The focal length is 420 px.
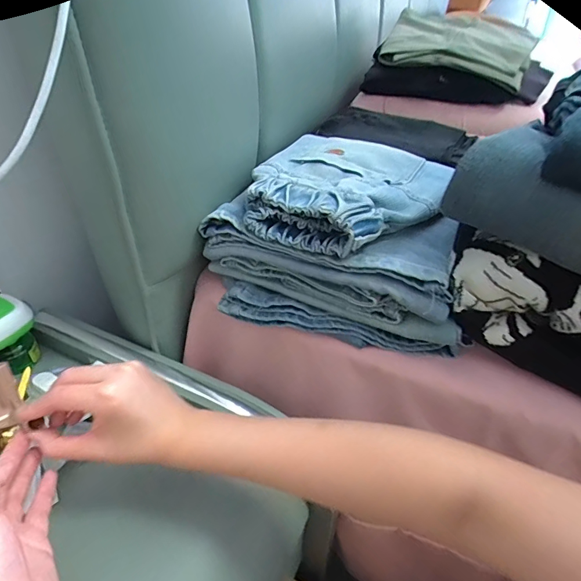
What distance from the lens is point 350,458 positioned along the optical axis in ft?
0.925

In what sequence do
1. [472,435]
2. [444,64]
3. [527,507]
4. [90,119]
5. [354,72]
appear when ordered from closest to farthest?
[527,507]
[90,119]
[472,435]
[444,64]
[354,72]

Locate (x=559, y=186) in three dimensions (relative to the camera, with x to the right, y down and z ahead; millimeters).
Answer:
(186, -72, 286)

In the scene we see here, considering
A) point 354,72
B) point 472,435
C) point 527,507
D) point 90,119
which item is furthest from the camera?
point 354,72

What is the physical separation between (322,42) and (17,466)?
64.5cm

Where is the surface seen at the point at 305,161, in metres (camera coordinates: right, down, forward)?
(0.017, -0.153, 0.489)

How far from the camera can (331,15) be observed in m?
0.619

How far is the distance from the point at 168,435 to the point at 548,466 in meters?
0.334

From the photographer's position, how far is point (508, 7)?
188.4cm

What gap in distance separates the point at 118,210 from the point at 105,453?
19.9cm

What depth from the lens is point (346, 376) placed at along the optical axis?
425 millimetres

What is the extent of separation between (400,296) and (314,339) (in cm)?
10.9

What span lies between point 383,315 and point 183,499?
25.9 cm

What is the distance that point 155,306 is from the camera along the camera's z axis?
444mm

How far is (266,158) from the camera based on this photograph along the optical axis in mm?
517

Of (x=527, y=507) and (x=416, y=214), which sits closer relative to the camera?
(x=527, y=507)

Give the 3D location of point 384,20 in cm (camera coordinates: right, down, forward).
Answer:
(19.9, -57.3, 86.8)

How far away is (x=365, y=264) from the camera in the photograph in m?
0.359

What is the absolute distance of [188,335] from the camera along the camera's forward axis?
50.2cm

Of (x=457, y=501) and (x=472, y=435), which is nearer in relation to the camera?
(x=457, y=501)

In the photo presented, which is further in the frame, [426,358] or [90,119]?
[426,358]

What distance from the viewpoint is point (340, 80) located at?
70.2 centimetres

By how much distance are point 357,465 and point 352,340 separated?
0.476ft
